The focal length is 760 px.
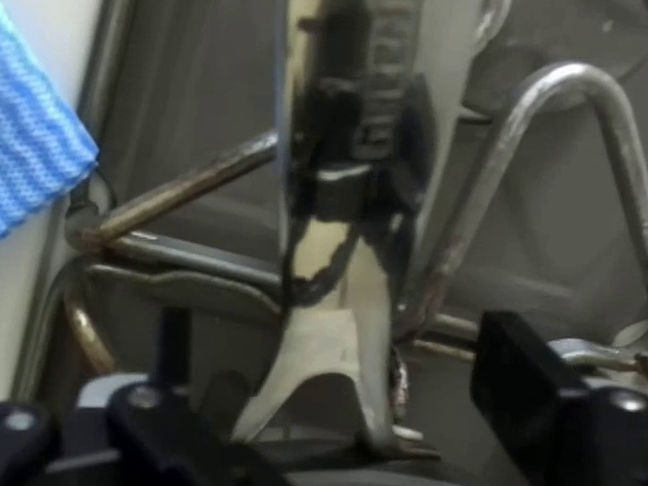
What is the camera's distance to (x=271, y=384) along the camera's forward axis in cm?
15.7

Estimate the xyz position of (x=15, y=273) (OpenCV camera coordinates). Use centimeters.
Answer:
(-9.6, 0.9, 22.6)

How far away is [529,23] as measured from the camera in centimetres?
23.4

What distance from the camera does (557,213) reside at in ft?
0.889

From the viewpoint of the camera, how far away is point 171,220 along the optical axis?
0.775ft

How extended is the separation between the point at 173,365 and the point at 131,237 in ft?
0.326

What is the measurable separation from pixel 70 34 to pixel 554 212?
16.6 centimetres

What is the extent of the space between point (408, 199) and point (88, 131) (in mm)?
115

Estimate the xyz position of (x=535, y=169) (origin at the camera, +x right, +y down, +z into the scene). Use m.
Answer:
(0.067, -0.023, 0.263)

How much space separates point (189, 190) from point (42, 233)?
0.062 m

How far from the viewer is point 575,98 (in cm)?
24.8

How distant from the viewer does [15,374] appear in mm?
239

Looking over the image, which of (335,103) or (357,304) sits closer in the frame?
(335,103)

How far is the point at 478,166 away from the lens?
8.53 inches

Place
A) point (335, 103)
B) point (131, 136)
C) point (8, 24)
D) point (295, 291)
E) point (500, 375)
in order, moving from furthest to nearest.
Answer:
point (131, 136) → point (8, 24) → point (500, 375) → point (295, 291) → point (335, 103)

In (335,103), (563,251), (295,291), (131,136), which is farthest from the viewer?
(563,251)

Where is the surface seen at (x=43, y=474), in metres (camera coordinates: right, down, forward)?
(-0.040, 0.033, 0.104)

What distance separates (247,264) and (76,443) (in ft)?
0.440

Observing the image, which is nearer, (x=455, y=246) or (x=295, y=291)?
(x=295, y=291)

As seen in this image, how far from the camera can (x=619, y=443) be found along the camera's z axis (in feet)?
0.376

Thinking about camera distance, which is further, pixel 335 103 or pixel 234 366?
pixel 234 366

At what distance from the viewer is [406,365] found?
0.913 feet
